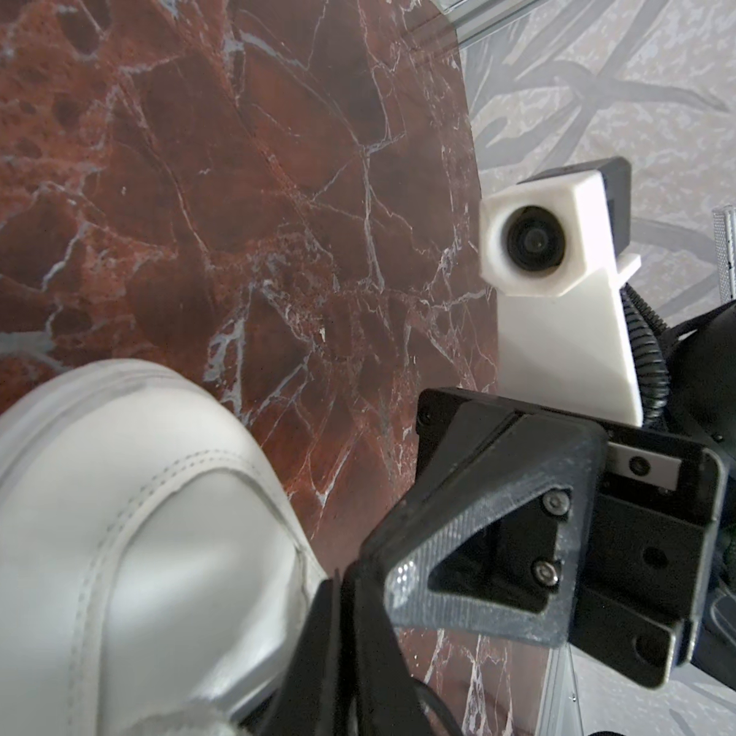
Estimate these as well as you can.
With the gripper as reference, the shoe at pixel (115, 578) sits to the left.
